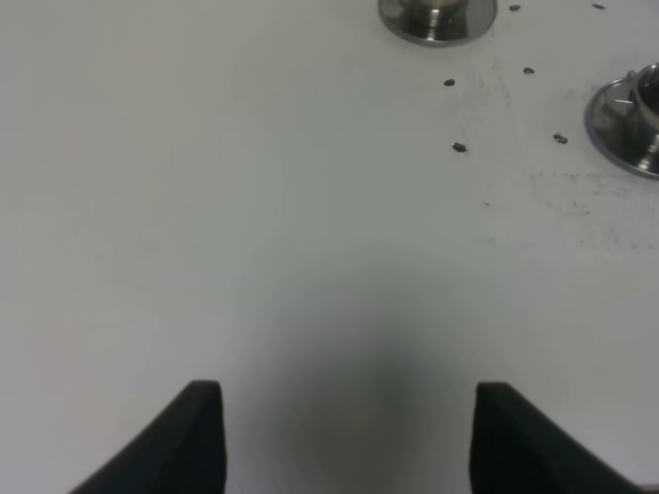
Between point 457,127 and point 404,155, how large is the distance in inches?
1.84

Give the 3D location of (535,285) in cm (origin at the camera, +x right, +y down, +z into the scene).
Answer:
(11.7, 2.0, 36.6)

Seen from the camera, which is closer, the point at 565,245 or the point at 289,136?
the point at 565,245

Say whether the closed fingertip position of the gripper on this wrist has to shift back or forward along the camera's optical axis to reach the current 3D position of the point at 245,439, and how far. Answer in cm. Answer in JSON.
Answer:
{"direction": "forward", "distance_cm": 18.9}

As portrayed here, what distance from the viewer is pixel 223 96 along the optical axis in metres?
0.434

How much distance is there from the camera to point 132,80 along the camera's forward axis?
43.7 cm

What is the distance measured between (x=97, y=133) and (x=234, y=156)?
91 mm

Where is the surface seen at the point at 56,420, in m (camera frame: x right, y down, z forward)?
(-0.139, 0.085, 0.314)

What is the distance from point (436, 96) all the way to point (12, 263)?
0.293 m

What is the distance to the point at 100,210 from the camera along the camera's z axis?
38.0 centimetres

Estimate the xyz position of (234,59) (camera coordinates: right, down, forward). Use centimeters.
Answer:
(-7.3, -13.9, 45.4)

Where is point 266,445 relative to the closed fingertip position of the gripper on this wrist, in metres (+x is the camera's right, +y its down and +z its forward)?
(-0.038, 0.067, 0.188)

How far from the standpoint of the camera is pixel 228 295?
35.3 cm

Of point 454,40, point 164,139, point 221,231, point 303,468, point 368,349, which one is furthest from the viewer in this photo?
point 454,40

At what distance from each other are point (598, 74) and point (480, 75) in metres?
0.088

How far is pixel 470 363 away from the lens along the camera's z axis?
339mm

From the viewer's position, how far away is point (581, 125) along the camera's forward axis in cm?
43.4

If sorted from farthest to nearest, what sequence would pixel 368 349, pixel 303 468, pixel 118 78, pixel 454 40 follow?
pixel 454 40 → pixel 118 78 → pixel 368 349 → pixel 303 468

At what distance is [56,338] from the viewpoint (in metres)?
0.336

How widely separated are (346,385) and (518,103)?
0.242 meters

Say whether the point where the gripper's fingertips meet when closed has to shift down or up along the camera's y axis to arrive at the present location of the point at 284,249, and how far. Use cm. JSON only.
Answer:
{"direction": "up", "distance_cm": 3.1}

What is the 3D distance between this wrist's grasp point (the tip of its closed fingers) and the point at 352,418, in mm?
205

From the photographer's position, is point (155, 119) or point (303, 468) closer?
point (303, 468)

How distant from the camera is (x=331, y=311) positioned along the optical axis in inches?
13.83

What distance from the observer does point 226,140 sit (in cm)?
41.3

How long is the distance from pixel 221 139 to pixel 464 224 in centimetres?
16.8

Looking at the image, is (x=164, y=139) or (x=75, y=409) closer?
(x=75, y=409)
